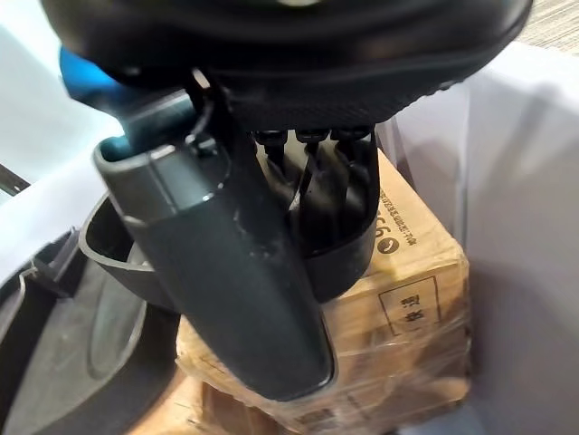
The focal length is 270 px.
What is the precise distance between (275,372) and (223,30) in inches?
3.30

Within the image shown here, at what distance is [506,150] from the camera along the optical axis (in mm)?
110

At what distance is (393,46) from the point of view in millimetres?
44

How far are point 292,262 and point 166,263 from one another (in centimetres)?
3.0

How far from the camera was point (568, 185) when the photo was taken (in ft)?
0.30

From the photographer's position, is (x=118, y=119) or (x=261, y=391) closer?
(x=118, y=119)

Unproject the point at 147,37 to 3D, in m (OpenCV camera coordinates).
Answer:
(-0.021, -0.028, 0.042)

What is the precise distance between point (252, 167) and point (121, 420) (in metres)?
0.16

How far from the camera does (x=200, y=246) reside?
0.192 ft

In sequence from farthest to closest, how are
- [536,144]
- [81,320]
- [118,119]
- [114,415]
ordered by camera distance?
[81,320], [114,415], [536,144], [118,119]

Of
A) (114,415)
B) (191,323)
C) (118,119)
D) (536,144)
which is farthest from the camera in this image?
(114,415)

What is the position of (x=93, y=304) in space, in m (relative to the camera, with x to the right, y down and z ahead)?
(-0.167, 0.070, 0.239)

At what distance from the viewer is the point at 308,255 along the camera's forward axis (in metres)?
0.10

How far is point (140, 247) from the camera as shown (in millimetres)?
61

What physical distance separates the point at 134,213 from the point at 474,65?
7.0cm

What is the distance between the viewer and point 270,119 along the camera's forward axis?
0.198 ft

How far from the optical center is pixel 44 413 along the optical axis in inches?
7.24

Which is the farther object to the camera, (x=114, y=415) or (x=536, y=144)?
(x=114, y=415)

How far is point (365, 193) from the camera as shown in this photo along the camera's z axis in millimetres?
107

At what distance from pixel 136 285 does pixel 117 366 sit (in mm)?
42

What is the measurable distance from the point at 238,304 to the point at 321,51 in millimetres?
55

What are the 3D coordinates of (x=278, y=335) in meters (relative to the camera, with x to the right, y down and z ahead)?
(-0.002, 0.030, 0.074)

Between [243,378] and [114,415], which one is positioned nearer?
[243,378]
